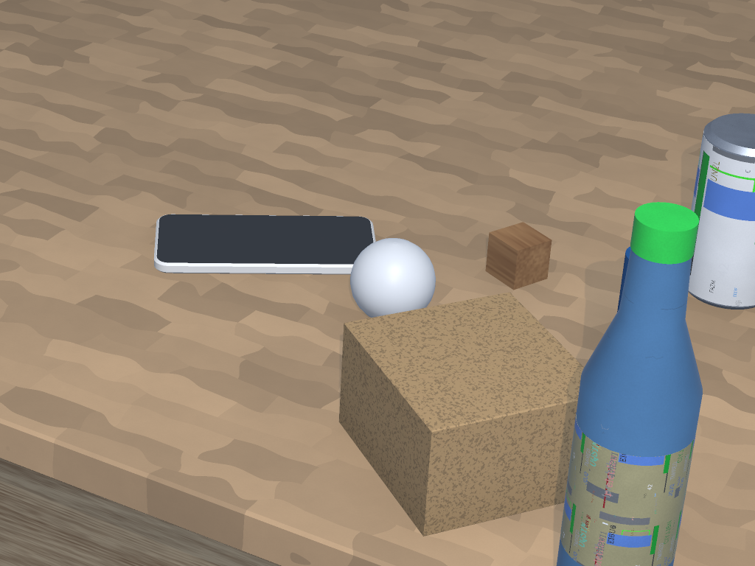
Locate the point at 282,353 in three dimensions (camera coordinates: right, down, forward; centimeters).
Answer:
(-6.1, 4.5, 113.6)

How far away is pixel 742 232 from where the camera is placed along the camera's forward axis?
1181 millimetres

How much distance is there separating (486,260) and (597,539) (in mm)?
384

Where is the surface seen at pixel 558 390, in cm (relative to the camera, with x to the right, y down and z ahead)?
(10.1, 6.0, 98.3)

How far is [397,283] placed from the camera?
1.14 m

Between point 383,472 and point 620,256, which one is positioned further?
point 620,256

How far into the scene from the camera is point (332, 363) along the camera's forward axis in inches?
44.41

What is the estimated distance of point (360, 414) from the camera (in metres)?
1.03

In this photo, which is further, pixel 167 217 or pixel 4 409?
pixel 167 217

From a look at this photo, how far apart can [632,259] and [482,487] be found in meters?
0.20

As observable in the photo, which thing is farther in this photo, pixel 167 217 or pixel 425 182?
pixel 425 182

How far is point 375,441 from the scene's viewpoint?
1.02m

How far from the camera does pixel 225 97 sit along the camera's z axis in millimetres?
1482

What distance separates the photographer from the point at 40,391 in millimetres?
1083

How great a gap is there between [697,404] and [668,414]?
0.02 meters

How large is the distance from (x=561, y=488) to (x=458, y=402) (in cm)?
8.8

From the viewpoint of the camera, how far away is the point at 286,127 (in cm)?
143.6
